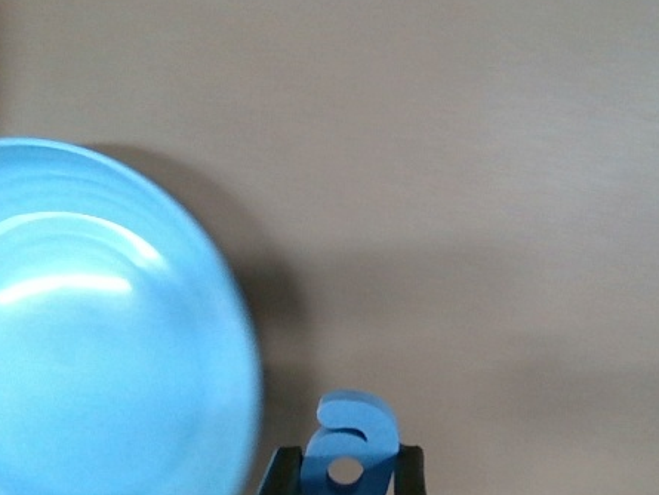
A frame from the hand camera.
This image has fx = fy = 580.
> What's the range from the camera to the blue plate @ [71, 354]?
27.0 centimetres
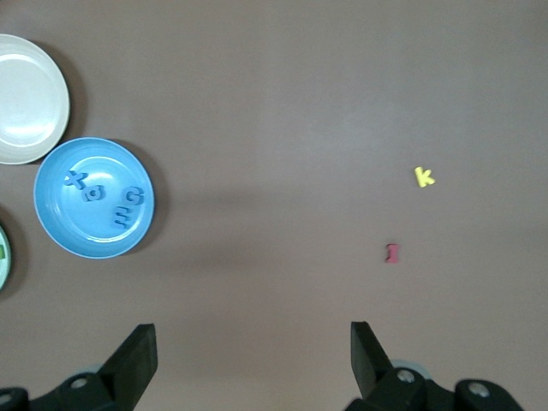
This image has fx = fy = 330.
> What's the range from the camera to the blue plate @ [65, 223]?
55.9 centimetres
